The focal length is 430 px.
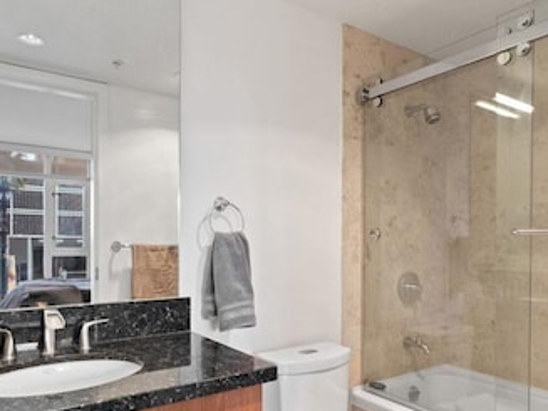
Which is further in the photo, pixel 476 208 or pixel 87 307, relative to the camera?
pixel 476 208

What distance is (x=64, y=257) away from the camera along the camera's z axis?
145cm

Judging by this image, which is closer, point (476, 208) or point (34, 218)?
point (34, 218)

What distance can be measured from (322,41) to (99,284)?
156 centimetres

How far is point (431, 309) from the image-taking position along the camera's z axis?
2255 millimetres

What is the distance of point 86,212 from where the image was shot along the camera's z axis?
150 cm

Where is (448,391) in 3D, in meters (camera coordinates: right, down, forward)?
(0.85, 0.92, 2.05)

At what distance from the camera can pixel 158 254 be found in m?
1.63

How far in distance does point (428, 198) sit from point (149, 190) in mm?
1462

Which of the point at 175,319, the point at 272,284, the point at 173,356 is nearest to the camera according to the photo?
the point at 173,356

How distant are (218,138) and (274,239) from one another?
512 mm

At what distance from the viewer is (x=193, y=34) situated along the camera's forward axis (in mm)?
1793

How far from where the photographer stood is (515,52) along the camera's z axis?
1920 millimetres

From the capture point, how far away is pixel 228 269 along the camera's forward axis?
1.70 meters

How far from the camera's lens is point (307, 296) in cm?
205

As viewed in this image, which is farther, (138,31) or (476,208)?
(476,208)

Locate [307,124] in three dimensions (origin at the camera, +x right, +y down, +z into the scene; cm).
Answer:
(16, -38, 212)

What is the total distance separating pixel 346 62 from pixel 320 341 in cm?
143

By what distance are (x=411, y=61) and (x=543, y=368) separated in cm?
170

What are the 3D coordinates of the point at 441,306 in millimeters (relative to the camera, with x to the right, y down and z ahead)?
(884, 541, 2249)

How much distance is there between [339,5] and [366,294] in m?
1.43

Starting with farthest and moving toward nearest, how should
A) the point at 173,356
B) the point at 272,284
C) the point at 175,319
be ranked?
the point at 272,284 → the point at 175,319 → the point at 173,356

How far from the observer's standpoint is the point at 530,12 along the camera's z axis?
1848mm
